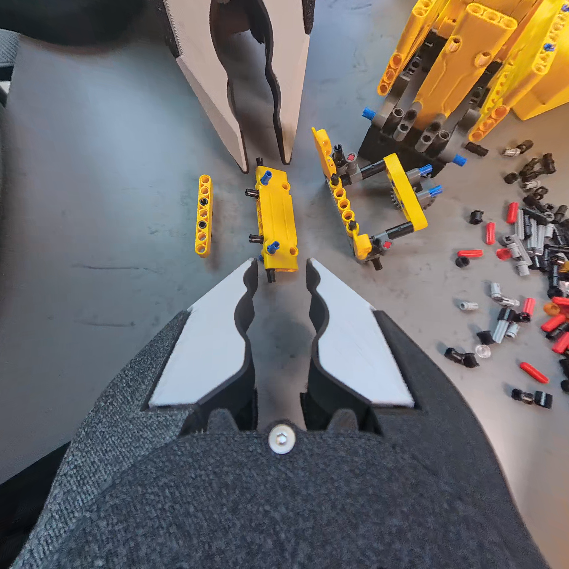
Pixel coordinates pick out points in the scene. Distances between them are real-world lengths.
From point [427, 44] to point [358, 415] it is 255 millimetres.
The real-world distance between point [364, 88] and point [267, 38] is approximately 103 millimetres.
From the camera, point [364, 88] is more distant than point [169, 318] by 45 millimetres.
The straight-line distance between point [91, 118] and point [169, 318] is 168 millimetres.
Looking through the camera, point [267, 38] is about 134 millimetres away.
